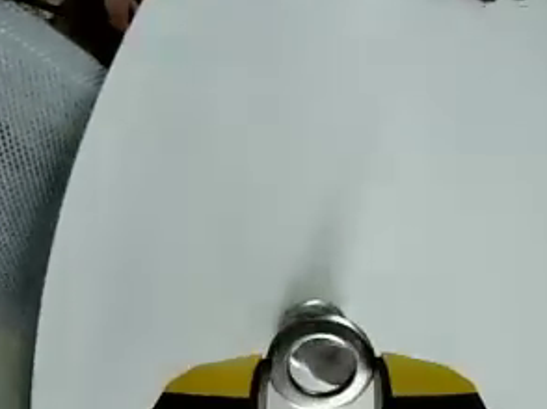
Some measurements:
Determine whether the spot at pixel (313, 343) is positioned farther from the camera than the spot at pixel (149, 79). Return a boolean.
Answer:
false
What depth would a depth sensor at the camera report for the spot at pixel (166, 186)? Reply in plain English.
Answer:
The camera is 21.1 cm from the spot at pixel (166, 186).
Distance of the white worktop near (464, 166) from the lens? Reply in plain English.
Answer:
Estimated at 22.2 cm.
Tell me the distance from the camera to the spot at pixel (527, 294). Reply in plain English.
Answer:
Looks like 21.3 cm.
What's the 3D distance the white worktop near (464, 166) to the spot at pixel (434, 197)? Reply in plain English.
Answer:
They're about 3.0 cm apart.
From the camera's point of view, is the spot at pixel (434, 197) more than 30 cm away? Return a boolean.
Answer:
false
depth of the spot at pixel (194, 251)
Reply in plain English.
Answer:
It's about 20.7 cm away.
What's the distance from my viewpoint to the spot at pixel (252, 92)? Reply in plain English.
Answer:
That's 22.1 cm.
